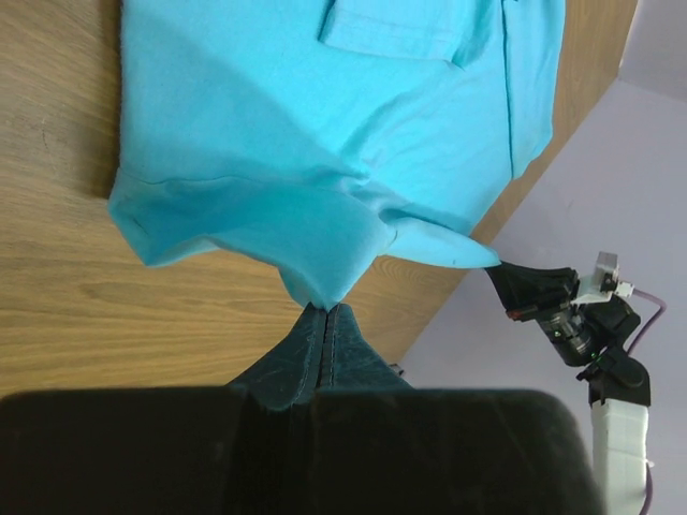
When pixel [462, 68] and pixel [338, 84] are compared by distance to the camera, the closer is pixel [338, 84].
Between pixel [598, 273] and pixel [477, 304], the one lying at greater depth is pixel [477, 304].
Relative to the camera, pixel [631, 106] sits at a depth of 0.805 metres.
